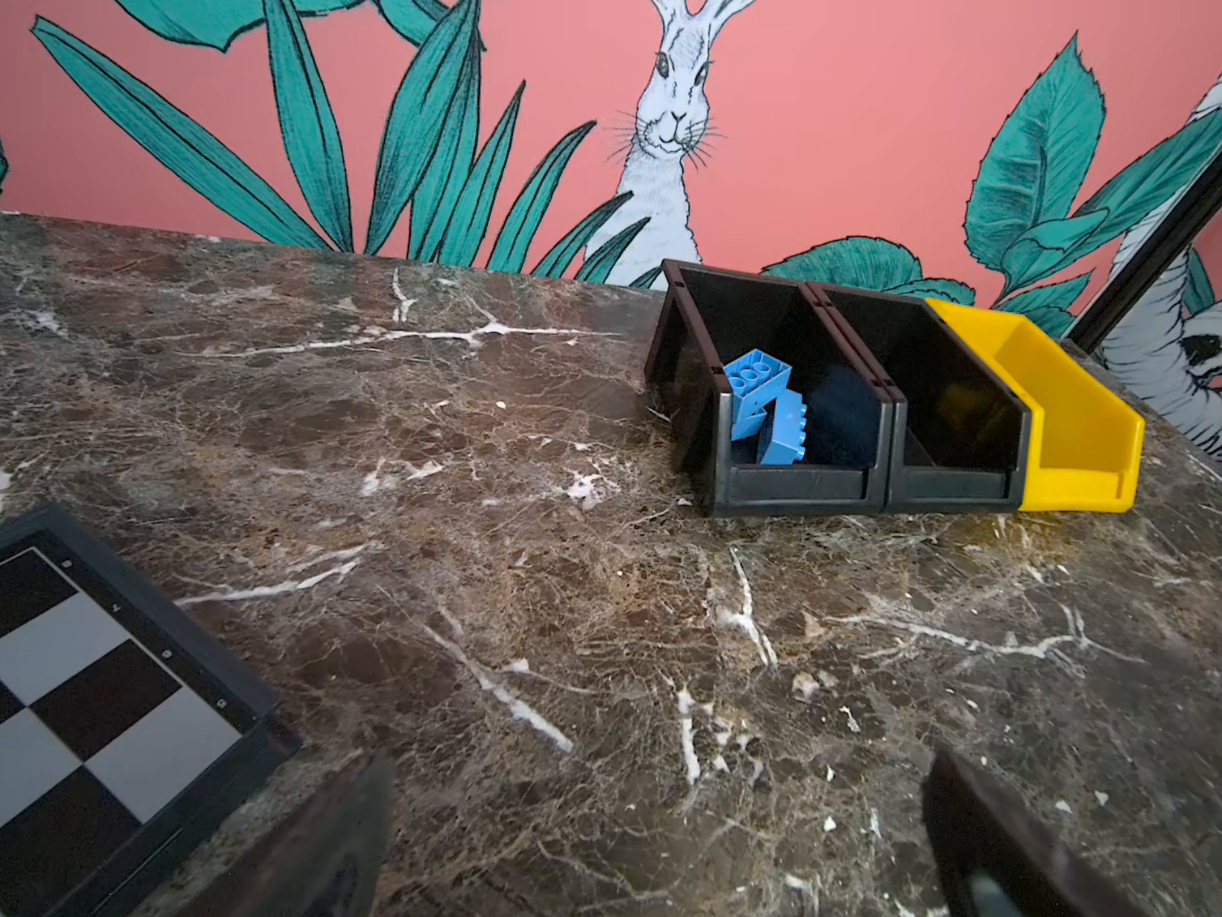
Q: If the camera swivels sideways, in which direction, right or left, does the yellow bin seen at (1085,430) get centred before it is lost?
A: Right.
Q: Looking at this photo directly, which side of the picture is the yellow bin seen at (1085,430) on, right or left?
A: Right.
